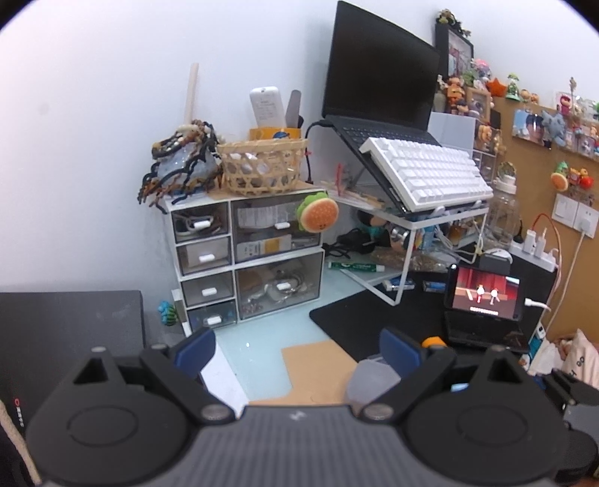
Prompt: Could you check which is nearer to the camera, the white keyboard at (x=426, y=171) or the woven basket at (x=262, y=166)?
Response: The woven basket is closest.

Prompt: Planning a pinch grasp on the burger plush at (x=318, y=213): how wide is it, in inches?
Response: roughly 2 inches

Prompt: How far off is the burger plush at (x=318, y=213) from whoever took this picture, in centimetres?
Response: Its depth is about 35 centimetres.

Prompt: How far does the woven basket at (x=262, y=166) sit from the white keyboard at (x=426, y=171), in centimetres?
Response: Estimated: 26 centimetres.

